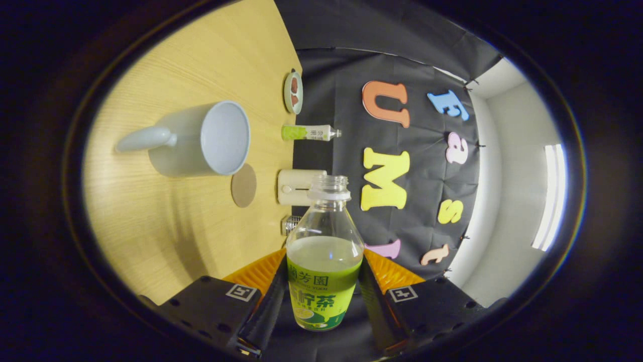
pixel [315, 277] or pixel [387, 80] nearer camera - pixel [315, 277]
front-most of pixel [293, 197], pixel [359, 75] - pixel [293, 197]
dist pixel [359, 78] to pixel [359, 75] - 2.6 centimetres
